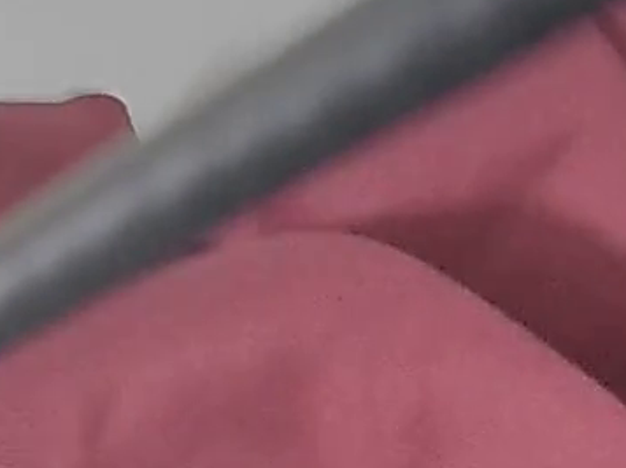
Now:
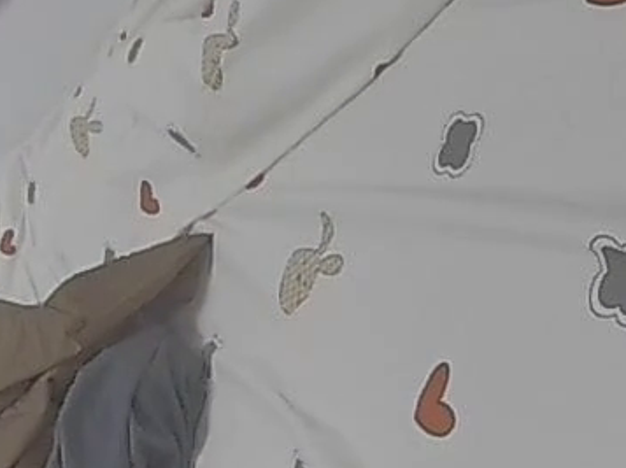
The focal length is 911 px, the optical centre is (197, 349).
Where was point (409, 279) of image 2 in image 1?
out of view
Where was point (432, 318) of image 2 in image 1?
out of view
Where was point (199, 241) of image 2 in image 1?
out of view
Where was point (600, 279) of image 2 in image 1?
out of view
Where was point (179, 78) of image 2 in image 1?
out of view
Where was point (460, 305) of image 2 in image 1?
out of view
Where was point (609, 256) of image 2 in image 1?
out of view
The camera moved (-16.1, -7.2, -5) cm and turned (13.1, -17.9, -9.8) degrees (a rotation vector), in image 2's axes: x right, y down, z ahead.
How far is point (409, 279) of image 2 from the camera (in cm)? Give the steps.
Match in image 1: out of view, so can't triangulate
Estimated depth ≈ 56.4 cm
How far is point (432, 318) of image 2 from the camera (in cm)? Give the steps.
Match in image 1: out of view, so can't triangulate
Estimated depth ≈ 53.0 cm
